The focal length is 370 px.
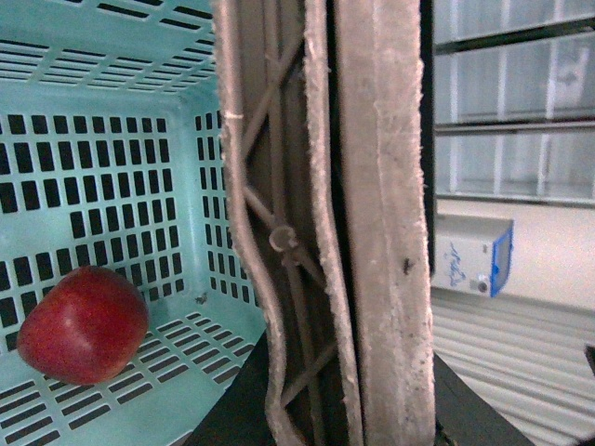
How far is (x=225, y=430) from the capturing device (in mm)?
56

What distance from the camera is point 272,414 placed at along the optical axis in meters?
0.058

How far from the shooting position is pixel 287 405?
2.43 inches

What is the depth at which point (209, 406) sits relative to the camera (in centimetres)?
11.9

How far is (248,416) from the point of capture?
5.9cm

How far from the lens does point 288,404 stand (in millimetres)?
62
